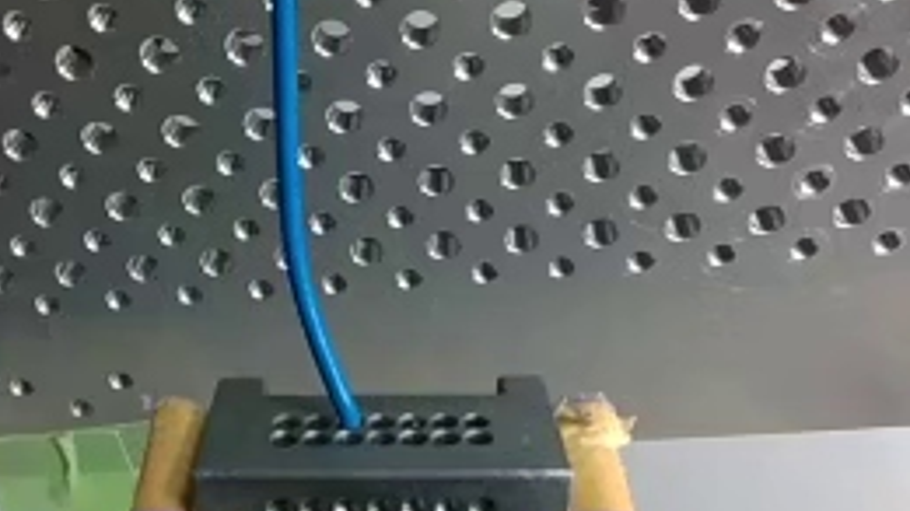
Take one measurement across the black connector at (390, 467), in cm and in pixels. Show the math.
Real span ≈ 3.6 cm
Edges: (197, 467), (565, 467)
Apparent span = 565 - 197 = 368 px
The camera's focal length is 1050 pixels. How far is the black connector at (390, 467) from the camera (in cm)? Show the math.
Distance from the camera = focal length * real span / apparent span = 1050 * 3.6 / 368 = 10.3 cm
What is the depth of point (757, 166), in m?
0.253
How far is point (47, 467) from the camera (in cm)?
33.0
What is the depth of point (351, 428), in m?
0.106
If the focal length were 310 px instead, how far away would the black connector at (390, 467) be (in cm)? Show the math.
Distance from the camera = focal length * real span / apparent span = 310 * 3.6 / 368 = 3.0 cm
